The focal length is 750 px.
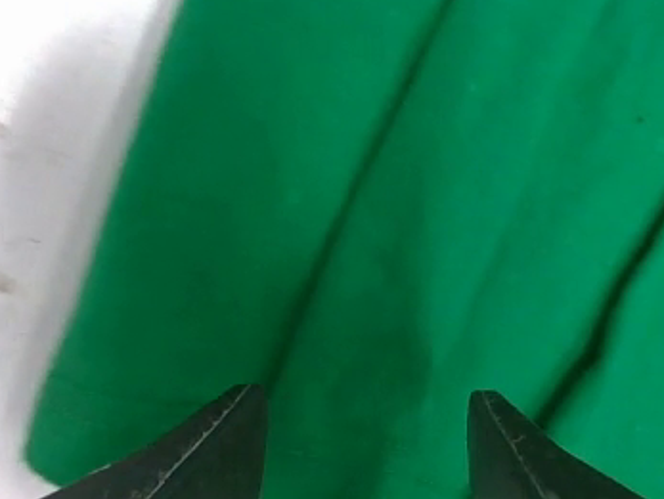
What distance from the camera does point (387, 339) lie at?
0.571 feet

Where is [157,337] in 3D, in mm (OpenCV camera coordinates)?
(-36, 18, 157)

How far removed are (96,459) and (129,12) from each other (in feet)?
0.296

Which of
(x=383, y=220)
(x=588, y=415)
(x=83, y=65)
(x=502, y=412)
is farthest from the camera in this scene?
(x=588, y=415)

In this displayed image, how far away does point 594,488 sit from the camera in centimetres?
8.9

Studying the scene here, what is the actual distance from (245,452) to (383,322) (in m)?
0.052

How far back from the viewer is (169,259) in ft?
0.507

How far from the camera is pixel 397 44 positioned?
0.158 m

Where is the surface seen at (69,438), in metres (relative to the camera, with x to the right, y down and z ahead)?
(-0.054, 0.039, 0.157)

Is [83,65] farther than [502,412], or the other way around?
[83,65]

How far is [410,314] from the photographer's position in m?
0.174

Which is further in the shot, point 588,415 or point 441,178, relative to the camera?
point 588,415

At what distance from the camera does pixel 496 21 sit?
0.539ft

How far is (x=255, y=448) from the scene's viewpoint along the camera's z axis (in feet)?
0.465

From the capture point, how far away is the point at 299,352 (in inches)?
6.62

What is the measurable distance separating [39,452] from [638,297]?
0.493 ft

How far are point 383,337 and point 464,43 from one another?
0.068m

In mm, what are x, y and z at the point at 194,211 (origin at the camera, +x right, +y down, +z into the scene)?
(-27, -7, 154)

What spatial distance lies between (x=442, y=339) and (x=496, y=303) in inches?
0.64

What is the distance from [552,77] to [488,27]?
0.020 meters

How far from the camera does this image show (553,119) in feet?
0.574

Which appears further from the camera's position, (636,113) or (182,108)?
(636,113)

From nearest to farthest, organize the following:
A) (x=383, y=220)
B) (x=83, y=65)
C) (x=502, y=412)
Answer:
1. (x=502, y=412)
2. (x=83, y=65)
3. (x=383, y=220)
